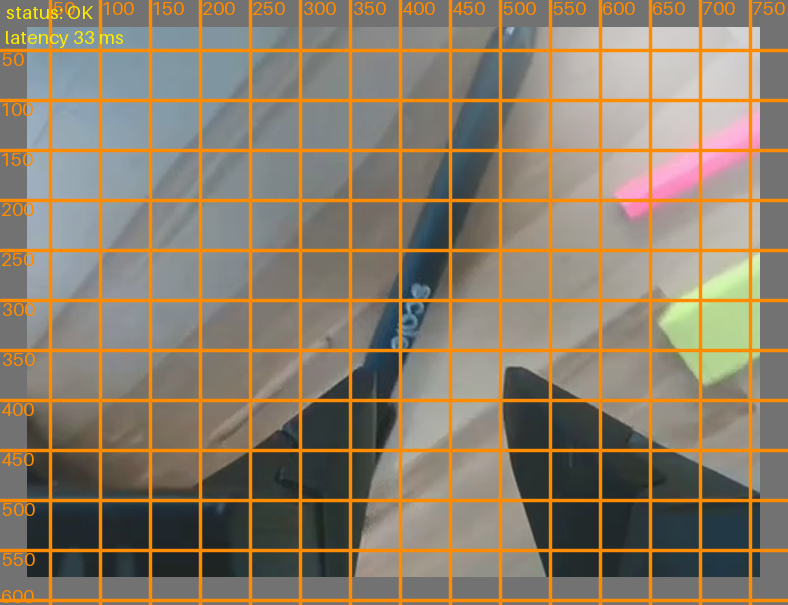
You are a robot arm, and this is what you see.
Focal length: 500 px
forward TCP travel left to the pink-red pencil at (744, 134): 12 mm.
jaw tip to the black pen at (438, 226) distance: 38 mm.
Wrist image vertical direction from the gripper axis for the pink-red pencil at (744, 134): Up.
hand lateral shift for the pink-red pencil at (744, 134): 61 mm to the right.
